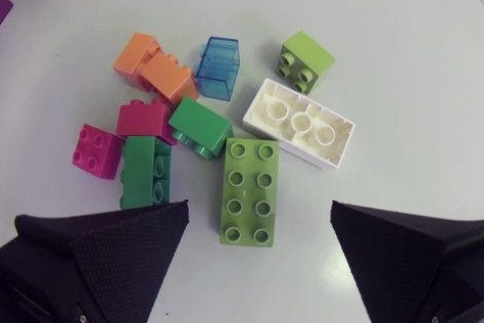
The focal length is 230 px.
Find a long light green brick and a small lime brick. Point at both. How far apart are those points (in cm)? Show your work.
Long light green brick: at (249, 191), depth ≈ 12.9 cm
Small lime brick: at (306, 58), depth ≈ 13.5 cm
Gap across the image ≈ 8.7 cm
Depth gap = 13.5 − 12.9 = 0.6 cm
Total distance = √(gap across the image² + depth gap²) = √(8.7² + 0.6²) = 8.7 cm
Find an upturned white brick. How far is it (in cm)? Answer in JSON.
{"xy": [300, 122], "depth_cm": 14.2}
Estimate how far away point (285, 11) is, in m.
0.178
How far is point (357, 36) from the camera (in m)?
0.178
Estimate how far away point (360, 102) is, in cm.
16.6
